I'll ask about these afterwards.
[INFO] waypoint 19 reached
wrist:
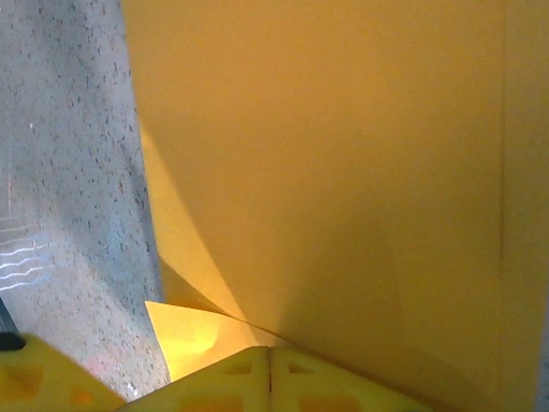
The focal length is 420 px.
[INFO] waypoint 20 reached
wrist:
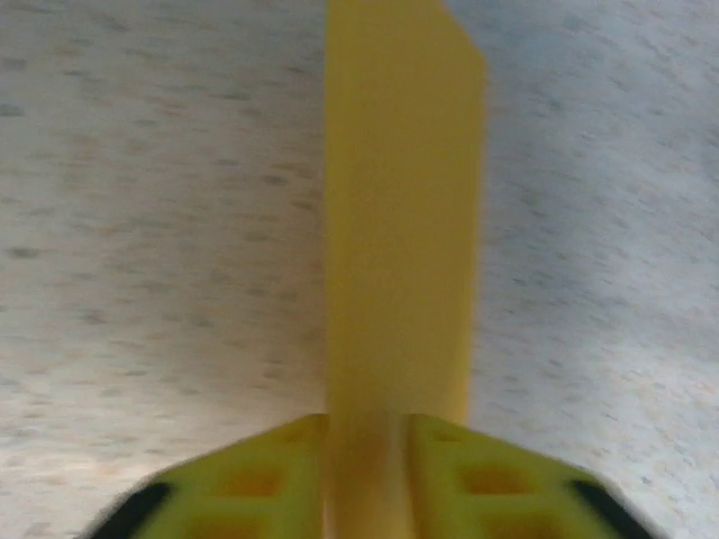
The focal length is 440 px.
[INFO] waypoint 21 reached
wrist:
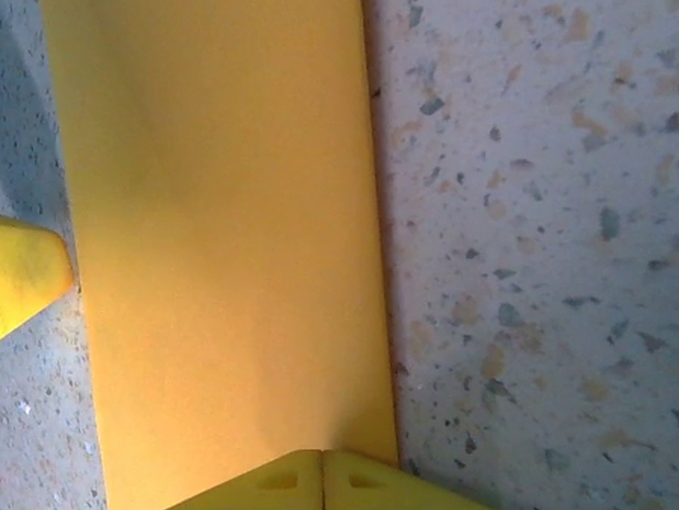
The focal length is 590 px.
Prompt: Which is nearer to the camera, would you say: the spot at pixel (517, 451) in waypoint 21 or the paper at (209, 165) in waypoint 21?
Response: The spot at pixel (517, 451) in waypoint 21.

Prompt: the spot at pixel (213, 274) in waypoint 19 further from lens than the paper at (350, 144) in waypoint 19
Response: Yes.

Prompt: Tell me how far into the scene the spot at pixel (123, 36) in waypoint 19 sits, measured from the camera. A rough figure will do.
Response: 13 cm.

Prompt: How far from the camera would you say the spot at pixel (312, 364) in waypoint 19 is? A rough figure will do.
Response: 8 cm.

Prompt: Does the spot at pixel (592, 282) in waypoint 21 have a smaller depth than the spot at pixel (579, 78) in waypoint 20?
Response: Yes.

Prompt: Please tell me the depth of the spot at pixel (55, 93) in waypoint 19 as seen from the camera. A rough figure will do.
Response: 19 cm.

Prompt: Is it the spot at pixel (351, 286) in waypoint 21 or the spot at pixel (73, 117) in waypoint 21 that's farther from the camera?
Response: The spot at pixel (73, 117) in waypoint 21.

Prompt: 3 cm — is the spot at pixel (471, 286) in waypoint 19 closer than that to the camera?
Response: No.

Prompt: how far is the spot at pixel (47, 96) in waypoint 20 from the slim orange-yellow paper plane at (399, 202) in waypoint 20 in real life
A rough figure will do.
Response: 10 cm.

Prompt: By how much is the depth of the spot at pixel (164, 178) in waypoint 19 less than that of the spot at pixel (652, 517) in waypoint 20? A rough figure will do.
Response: 8 cm.

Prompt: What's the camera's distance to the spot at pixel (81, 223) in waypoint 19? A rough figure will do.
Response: 19 cm.

